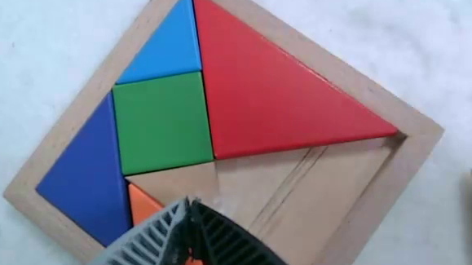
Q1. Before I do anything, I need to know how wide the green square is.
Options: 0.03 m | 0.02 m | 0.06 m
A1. 0.03 m

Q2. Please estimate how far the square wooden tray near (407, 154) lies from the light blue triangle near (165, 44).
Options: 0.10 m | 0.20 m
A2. 0.10 m

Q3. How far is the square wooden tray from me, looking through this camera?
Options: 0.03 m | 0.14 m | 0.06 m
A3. 0.14 m

